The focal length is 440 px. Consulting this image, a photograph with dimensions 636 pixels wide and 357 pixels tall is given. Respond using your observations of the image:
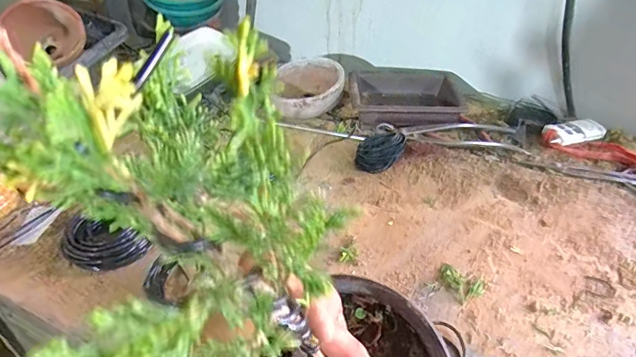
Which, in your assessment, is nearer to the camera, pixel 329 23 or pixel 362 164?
pixel 362 164

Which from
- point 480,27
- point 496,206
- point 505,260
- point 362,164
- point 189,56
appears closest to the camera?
point 505,260

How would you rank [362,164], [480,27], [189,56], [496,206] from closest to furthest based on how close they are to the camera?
[496,206], [362,164], [480,27], [189,56]

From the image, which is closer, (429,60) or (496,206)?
(496,206)

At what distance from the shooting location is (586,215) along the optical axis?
522 millimetres

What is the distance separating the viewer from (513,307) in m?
0.43

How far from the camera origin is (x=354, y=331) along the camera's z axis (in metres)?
0.28

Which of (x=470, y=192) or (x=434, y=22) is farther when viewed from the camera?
(x=434, y=22)

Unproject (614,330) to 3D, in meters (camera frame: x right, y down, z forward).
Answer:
(0.276, 0.141, 0.409)

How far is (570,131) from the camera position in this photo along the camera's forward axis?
631 mm

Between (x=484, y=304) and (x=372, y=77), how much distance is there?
43.5 cm

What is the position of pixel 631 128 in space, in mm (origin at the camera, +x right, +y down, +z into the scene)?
(468, -74, 655)

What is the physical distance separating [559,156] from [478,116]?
13.3 centimetres

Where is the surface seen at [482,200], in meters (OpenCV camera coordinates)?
(0.206, 0.028, 0.549)

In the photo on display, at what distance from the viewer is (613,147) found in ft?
2.02

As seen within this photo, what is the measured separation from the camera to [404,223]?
1.729ft

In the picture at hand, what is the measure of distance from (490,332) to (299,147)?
1.177 feet

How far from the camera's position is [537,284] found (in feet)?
1.48

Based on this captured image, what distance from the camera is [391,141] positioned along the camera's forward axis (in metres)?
0.59

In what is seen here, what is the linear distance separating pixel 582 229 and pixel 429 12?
416mm

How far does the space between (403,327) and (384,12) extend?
61.6 cm

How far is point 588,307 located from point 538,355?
0.08 meters

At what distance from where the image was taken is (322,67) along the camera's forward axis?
74.1 cm
